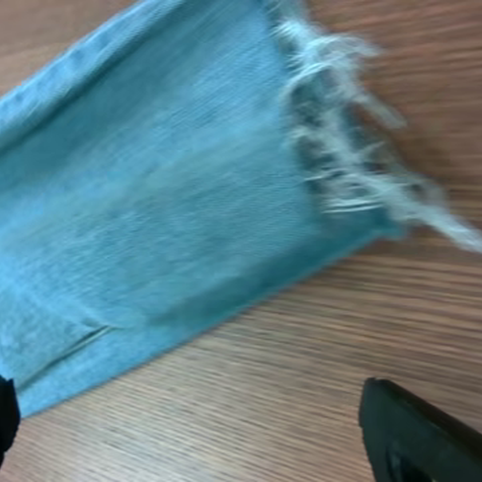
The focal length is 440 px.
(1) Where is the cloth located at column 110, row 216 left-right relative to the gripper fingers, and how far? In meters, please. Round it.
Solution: left: 0.04
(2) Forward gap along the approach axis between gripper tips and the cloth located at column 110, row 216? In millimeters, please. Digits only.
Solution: 109
